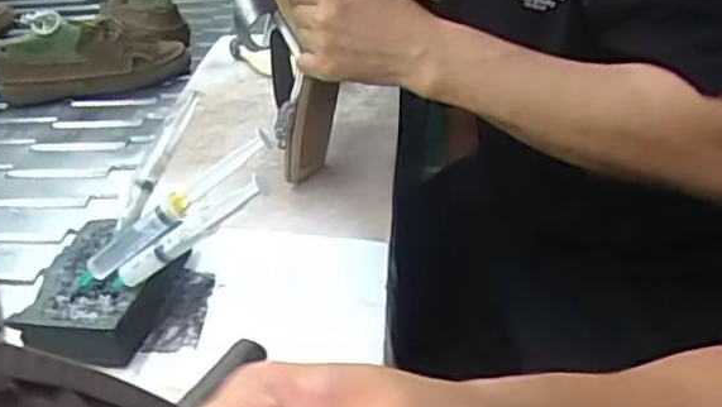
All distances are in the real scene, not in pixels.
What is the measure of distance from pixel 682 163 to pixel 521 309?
0.30 metres

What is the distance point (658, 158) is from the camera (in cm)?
55.5

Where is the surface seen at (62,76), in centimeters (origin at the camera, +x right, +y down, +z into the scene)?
(-41.0, -17.4, 99.0)

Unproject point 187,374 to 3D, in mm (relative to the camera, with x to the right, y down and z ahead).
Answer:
(-116, 114, 501)

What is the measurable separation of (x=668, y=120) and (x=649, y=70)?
0.130 feet

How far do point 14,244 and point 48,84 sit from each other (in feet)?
1.11

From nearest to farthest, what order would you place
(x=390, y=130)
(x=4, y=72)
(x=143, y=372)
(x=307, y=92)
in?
(x=143, y=372)
(x=307, y=92)
(x=390, y=130)
(x=4, y=72)

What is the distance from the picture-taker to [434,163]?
1857 millimetres

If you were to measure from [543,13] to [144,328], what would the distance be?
16.94 inches

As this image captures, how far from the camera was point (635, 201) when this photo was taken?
2.655 ft

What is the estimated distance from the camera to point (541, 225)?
2.629 feet

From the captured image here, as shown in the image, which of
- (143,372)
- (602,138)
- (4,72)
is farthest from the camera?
(4,72)

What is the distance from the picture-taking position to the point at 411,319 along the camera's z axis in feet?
2.63

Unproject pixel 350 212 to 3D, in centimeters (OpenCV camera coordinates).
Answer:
(-1.0, 0.7, 64.5)

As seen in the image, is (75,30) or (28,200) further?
(75,30)

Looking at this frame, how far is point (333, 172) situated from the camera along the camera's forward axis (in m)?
0.71

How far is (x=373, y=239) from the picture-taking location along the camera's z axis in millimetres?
615

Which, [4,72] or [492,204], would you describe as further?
[4,72]

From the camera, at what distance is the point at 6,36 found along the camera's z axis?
1262 millimetres

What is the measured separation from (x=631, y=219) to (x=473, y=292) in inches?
6.99

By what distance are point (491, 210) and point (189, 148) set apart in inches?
12.59

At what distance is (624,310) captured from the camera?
0.82 metres

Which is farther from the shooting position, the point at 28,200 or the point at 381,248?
the point at 28,200
